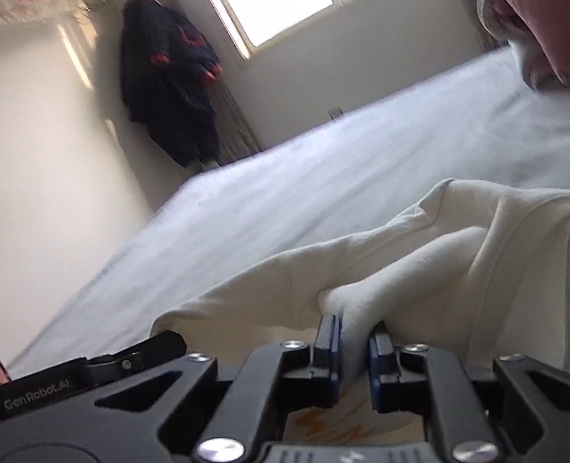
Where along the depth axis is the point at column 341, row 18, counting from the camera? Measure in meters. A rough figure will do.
2.33 meters

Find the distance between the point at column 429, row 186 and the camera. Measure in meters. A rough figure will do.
0.65 meters

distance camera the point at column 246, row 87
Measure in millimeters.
2747 millimeters

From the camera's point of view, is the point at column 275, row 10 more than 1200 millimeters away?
Yes

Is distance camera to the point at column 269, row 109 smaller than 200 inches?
Yes

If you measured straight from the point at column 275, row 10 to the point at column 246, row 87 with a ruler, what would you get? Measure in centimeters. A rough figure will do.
55 centimeters

